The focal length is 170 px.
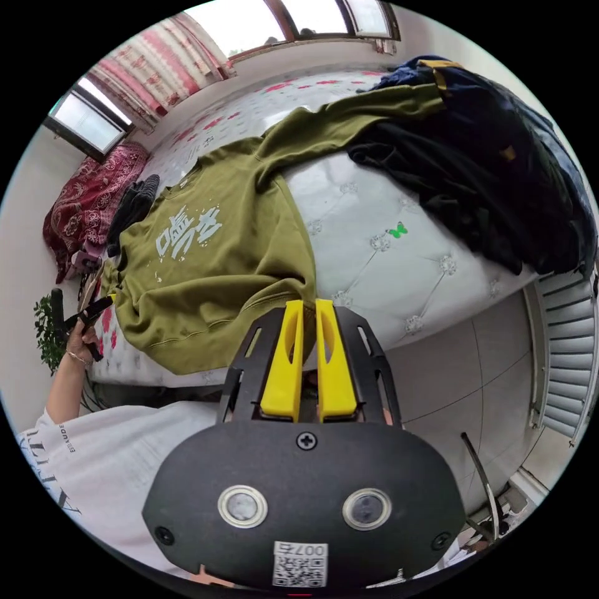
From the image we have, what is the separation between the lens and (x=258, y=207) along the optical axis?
362 millimetres

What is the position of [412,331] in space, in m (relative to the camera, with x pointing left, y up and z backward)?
(-0.194, -0.045, -0.257)

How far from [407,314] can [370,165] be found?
36.1 cm

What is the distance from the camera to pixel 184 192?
0.506m

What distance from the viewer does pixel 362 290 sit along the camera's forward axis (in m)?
0.276

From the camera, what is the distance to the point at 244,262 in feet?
1.104

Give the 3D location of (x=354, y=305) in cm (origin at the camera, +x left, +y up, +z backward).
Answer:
(-9.2, -0.1, -27.4)

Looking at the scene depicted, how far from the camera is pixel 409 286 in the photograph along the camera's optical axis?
0.843 ft

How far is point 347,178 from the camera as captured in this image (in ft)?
1.105

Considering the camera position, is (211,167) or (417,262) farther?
(211,167)

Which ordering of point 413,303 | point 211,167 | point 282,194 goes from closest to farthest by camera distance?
point 413,303
point 282,194
point 211,167

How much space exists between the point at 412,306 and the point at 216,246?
42.6 cm

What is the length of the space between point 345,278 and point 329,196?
0.199 metres

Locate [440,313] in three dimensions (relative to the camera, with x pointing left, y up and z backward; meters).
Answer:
(-0.247, -0.015, -0.241)

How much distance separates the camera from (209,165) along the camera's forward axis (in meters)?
0.497

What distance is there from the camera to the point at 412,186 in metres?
0.278

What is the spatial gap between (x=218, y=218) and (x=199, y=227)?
0.229 feet

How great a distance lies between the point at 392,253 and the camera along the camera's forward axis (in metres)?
0.275

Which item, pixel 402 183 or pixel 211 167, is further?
pixel 211 167

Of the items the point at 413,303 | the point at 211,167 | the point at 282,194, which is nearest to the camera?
the point at 413,303

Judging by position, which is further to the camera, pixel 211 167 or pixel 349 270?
pixel 211 167

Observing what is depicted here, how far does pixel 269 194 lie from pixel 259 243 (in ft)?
0.453

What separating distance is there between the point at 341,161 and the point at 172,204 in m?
0.617
